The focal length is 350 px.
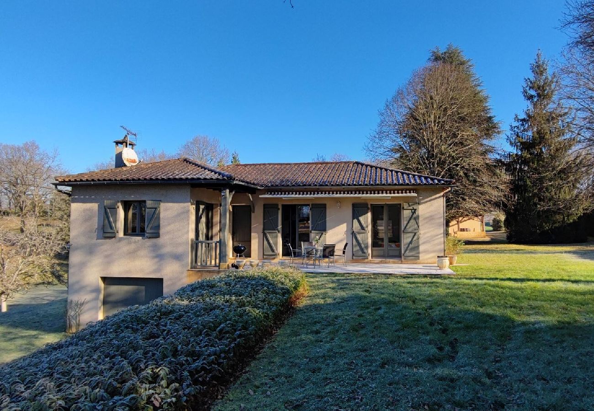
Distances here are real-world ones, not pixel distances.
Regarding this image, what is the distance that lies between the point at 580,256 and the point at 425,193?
10832 mm

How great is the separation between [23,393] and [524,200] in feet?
109

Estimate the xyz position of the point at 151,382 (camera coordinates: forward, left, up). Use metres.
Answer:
(3.91, 1.63, -1.99)

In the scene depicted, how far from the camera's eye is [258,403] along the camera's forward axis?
4.61 metres

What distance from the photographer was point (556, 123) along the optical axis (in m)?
27.0

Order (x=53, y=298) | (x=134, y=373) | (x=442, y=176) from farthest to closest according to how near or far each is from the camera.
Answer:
(x=442, y=176) > (x=53, y=298) > (x=134, y=373)

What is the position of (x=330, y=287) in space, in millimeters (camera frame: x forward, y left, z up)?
(10766, -1040, -2553)

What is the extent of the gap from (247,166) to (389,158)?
43.5ft

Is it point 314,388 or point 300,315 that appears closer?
point 314,388

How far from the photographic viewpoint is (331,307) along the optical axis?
8828 millimetres

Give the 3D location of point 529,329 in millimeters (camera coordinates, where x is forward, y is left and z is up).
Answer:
(6621, -4424, -2353)

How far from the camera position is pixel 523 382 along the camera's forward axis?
4.91 meters

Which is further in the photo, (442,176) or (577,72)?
(442,176)

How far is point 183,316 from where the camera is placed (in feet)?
19.9

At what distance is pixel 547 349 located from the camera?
5820 mm

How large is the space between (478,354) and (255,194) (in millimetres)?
12794

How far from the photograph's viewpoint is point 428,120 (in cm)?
2691

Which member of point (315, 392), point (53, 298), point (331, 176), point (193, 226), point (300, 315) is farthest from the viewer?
point (53, 298)

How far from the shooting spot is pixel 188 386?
162 inches

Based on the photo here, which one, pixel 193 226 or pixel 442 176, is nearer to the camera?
pixel 193 226

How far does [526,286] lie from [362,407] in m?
7.81

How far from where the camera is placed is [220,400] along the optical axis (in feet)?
15.2

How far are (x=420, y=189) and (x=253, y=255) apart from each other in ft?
28.0
